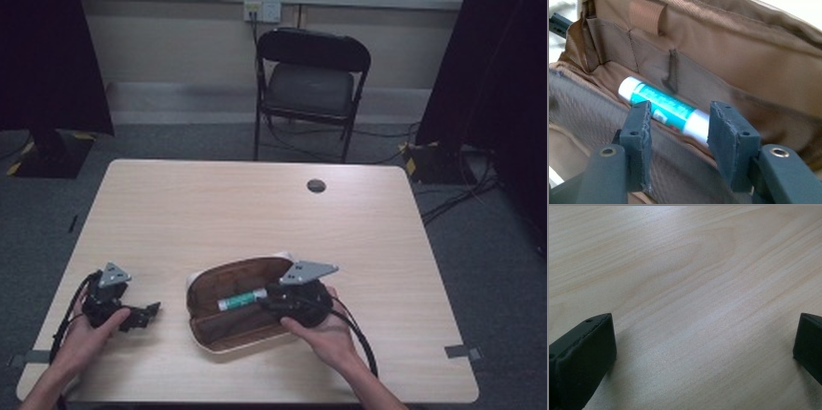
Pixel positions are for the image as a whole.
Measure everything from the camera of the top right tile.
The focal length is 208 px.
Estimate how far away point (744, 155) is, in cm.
7.0
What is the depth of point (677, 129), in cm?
17.0
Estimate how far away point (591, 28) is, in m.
0.195
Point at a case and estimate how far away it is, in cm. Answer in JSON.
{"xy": [747, 63], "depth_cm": 12.1}
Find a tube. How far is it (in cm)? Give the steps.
Location: (665, 108)
Endpoints: (660, 121), (673, 97)
Size in pixels = √((673 - 660)² + (121 - 97)²) = 27 px
True size ≈ 2.4 cm
Depth = focal length × true size / size in pixels = 208 × 2.4 / 27 = 18.5 cm
